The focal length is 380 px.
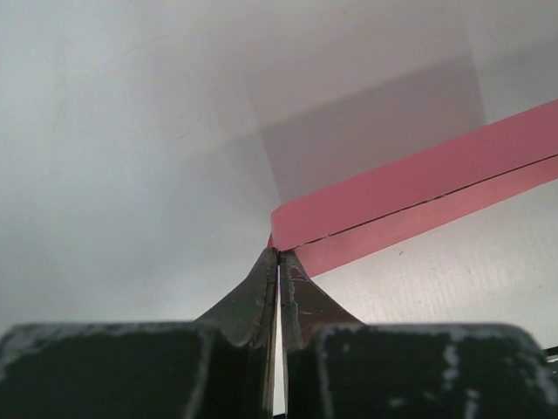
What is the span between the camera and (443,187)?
0.14 m

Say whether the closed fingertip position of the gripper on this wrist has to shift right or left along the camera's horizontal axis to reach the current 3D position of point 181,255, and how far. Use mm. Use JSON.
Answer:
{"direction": "left", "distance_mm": 63}

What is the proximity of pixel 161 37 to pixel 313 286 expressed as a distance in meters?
0.20

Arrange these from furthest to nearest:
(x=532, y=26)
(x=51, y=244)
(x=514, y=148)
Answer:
(x=51, y=244) → (x=532, y=26) → (x=514, y=148)

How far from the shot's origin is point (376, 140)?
0.23m

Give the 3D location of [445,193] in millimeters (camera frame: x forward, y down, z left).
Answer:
(136, -6, -61)

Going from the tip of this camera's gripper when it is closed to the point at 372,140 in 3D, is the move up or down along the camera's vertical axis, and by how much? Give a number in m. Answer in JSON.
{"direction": "up", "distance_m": 0.061}

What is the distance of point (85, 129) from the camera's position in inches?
9.51

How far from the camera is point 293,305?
87 mm

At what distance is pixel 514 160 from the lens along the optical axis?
13.5 centimetres

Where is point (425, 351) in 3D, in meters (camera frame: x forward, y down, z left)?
(0.032, 0.012, -0.013)

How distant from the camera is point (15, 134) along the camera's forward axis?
0.25 meters

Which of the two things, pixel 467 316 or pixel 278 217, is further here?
pixel 467 316

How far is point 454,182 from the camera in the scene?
0.451 feet

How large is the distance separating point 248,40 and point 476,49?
13.6 cm

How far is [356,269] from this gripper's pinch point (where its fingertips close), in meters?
0.10

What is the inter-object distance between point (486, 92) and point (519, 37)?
0.04 meters

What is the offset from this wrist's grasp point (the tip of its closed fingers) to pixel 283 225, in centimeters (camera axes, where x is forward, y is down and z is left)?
(-0.5, -1.2, -0.2)

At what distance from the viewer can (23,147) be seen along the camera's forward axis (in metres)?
0.25

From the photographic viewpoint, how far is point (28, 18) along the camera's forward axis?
0.24 meters

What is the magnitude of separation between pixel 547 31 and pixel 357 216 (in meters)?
0.18

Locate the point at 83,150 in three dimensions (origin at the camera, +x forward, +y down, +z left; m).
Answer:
(0.243, -0.038, 0.127)

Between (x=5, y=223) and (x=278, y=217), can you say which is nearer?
(x=278, y=217)

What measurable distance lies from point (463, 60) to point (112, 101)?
0.22 m

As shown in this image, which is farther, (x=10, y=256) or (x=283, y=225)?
(x=10, y=256)

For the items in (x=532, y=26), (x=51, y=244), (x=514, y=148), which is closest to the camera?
(x=514, y=148)

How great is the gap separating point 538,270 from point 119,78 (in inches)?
11.26
